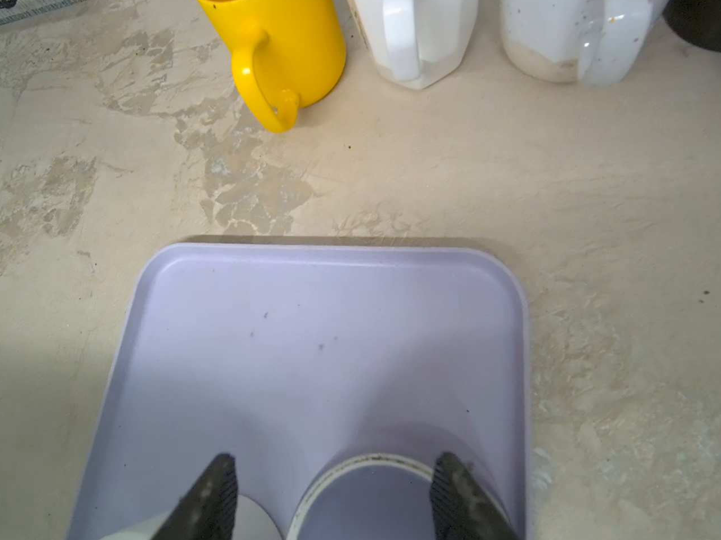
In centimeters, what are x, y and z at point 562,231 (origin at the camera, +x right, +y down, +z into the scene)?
(11.6, -2.1, 22.9)

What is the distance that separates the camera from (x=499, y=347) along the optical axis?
8.49 inches

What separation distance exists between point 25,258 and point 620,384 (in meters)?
0.472

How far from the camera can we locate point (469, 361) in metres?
0.217

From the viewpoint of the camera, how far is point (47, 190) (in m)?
0.359

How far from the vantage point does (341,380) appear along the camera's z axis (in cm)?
23.2

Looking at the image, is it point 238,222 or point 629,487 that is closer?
point 629,487

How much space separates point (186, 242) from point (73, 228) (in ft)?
0.486

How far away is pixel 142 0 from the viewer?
16.24 inches

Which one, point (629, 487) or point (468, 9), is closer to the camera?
point (629, 487)

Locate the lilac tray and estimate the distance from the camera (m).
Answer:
(327, 311), 0.247 m

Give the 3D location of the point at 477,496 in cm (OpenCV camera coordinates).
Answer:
(2.3, 4.3, 8.0)

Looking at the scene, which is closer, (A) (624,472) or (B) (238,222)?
(A) (624,472)

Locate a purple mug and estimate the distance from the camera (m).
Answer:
[362,539], 0.133 m

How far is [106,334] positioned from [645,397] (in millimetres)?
353

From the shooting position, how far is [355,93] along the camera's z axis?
0.970 ft

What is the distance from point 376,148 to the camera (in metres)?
0.276

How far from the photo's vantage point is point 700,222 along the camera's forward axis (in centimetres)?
21.4

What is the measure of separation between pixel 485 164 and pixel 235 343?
0.200 m
